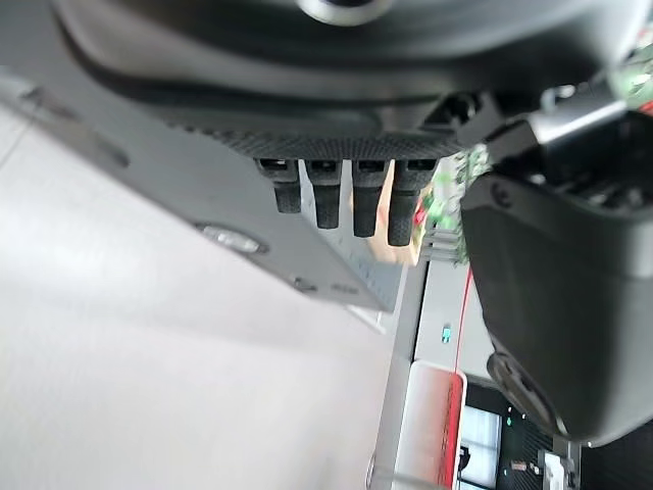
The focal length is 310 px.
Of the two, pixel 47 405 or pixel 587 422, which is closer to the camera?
pixel 587 422

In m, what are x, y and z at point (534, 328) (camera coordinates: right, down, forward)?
(0.044, 0.017, 0.072)

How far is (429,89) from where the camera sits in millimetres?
51

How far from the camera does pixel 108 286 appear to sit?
0.654 metres

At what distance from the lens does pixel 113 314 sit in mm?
671

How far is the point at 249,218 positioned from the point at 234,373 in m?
0.663

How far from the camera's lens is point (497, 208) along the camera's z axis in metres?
0.066

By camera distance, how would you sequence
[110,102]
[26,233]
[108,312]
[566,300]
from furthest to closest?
[108,312], [26,233], [110,102], [566,300]

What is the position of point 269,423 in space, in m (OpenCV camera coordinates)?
(-0.307, 0.709, 1.304)

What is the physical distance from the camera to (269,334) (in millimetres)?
1242

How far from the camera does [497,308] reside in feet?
0.264

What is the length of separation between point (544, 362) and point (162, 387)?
3.124 feet

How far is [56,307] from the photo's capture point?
22.54 inches

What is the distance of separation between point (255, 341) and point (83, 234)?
2.256 feet

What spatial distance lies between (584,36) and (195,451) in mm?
1187

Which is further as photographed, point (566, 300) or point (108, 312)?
point (108, 312)

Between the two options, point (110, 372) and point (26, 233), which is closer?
point (26, 233)

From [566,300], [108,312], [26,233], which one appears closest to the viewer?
[566,300]

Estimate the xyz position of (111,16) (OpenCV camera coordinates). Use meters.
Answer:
(-0.035, -0.036, 0.046)

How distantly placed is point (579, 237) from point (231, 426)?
125.6 centimetres

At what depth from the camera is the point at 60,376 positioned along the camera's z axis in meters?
0.589

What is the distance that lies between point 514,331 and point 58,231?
74.1 cm

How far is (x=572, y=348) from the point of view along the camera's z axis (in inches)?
2.60
